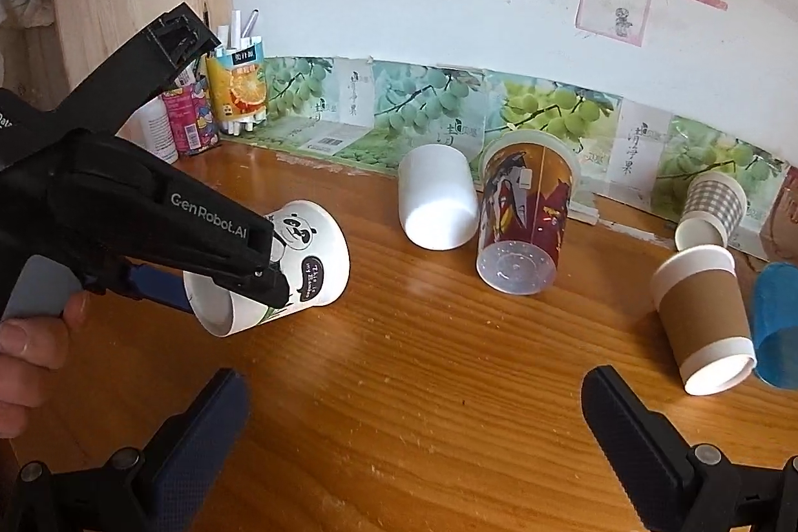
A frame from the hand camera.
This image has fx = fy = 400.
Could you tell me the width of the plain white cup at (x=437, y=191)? Roughly 61 millimeters
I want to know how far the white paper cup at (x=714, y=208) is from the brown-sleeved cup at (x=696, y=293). Roughly 137 millimeters
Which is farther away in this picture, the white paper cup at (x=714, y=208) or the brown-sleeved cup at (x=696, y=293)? The white paper cup
